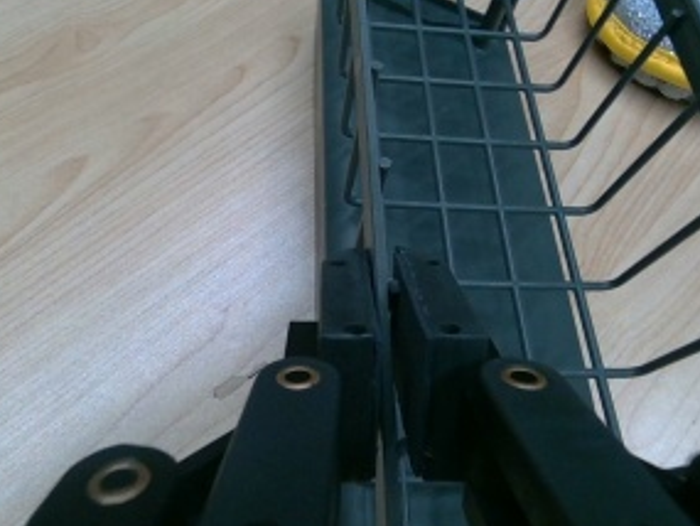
Comparing the spot at pixel (566, 102) with the spot at pixel (696, 298), the object at greater depth is the spot at pixel (566, 102).
Comparing the spot at pixel (74, 306) with the spot at pixel (600, 261), the object at greater depth is the spot at pixel (600, 261).
Comparing the spot at pixel (111, 436) with the spot at pixel (642, 1), the object at greater depth is the spot at pixel (642, 1).
The range from the camera to the spot at pixel (602, 175) is 25 cm.
